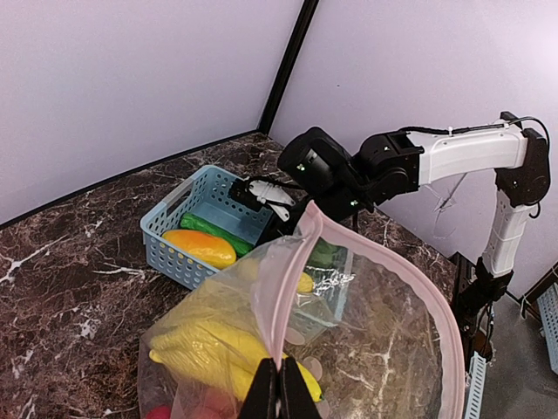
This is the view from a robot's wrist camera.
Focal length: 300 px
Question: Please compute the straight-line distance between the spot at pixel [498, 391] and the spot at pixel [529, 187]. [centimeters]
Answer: The Euclidean distance from the spot at pixel [498, 391] to the spot at pixel [529, 187] measures 42.1 centimetres.

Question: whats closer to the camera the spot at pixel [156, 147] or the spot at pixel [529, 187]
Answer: Out of the spot at pixel [156, 147] and the spot at pixel [529, 187], closest to the camera is the spot at pixel [529, 187].

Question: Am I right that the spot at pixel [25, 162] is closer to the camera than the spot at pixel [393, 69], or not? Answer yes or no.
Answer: yes

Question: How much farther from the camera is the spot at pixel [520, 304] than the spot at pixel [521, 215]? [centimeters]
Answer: The depth of the spot at pixel [520, 304] minus the depth of the spot at pixel [521, 215] comes out to 28.8 centimetres.

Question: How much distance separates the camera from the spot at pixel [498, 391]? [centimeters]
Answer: The camera's distance to the spot at pixel [498, 391] comes out to 40.8 centimetres.

